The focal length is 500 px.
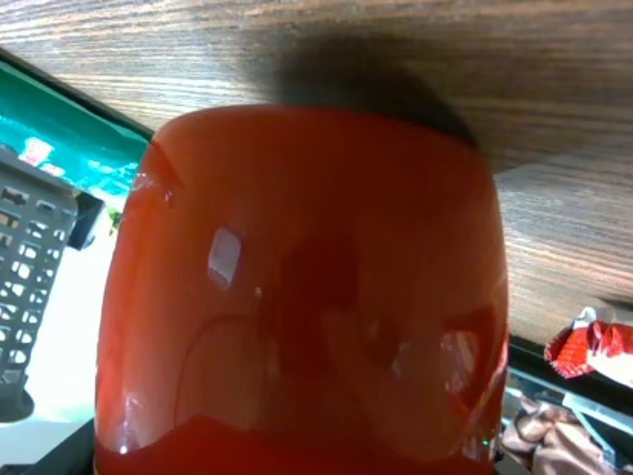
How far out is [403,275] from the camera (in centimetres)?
6.5

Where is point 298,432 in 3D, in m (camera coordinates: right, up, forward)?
(-0.002, -0.024, 0.062)

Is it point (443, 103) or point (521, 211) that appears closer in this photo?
point (443, 103)

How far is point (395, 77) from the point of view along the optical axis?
0.221ft

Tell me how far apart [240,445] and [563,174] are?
0.058m

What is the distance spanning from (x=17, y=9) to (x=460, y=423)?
11.2cm

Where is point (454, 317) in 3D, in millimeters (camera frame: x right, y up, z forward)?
(18, -11, 68)

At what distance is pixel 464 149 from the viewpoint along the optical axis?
72mm

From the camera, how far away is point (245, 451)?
6.1 cm

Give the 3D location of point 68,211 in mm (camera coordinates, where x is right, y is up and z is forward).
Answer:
(-268, 28, 518)

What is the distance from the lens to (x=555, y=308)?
17.0cm

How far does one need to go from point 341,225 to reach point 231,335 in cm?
2.0

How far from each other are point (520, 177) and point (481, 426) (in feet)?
0.127

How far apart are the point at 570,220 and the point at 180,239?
0.220 feet

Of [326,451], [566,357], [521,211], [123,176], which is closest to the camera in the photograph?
[326,451]

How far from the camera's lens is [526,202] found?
0.091 meters

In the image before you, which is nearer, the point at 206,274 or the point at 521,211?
the point at 206,274

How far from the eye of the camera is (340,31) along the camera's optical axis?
0.061m

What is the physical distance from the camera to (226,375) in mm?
63

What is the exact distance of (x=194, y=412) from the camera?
0.063 m

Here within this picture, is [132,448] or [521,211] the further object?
[521,211]

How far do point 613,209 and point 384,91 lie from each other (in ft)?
0.130

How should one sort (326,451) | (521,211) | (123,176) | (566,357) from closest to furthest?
1. (326,451)
2. (521,211)
3. (566,357)
4. (123,176)
